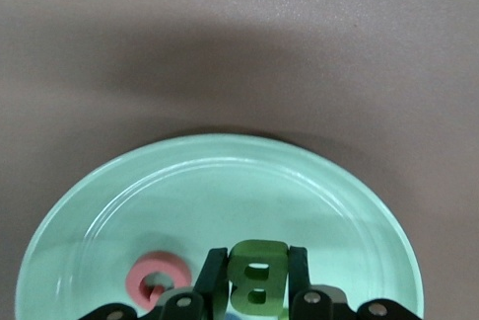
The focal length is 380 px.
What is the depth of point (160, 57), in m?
0.18
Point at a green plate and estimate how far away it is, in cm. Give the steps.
Pixel: (184, 197)
Endpoints: (27, 249), (394, 218)
Size in pixels = √((394 - 27)² + (249 - 218)²) = 368 px
Actual size ≈ 17.2 cm
Depth = focal length × actual size / size in pixels = 380 × 17.2 / 368 = 17.8 cm
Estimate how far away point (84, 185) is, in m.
0.17
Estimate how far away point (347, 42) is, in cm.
18.1
